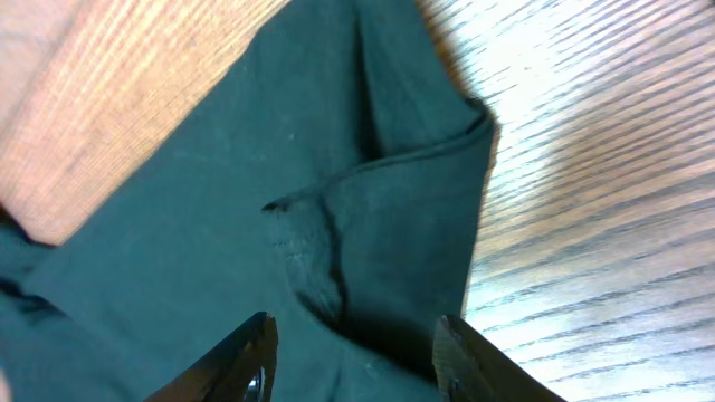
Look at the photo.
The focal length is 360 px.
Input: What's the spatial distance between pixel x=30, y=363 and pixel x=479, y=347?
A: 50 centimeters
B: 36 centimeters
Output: A
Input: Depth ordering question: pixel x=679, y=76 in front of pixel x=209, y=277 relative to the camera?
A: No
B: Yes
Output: B
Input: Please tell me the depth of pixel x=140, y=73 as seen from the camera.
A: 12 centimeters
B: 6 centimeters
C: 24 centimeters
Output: C
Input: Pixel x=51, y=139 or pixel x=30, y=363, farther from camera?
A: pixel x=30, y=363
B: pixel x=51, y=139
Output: A
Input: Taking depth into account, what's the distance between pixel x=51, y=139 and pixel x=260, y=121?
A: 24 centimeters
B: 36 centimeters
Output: A
